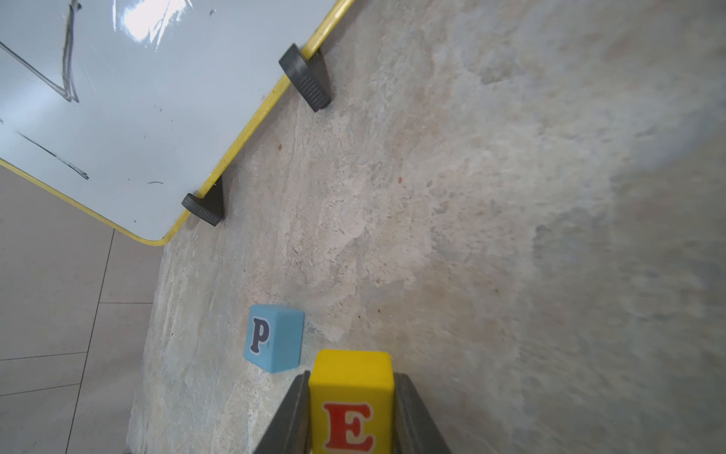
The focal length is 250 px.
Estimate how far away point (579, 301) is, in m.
0.08
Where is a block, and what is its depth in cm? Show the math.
Pixel: (351, 377)
Opposite edges: (310, 401), (393, 401)
Size in the image = 393 − 310 = 83 px
Physical size ≈ 2.5 cm
Distance = focal length × physical size ÷ size in the image = 250 × 2.5 ÷ 83 = 7.5 cm
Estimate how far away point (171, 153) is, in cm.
19.5
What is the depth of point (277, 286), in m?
0.18
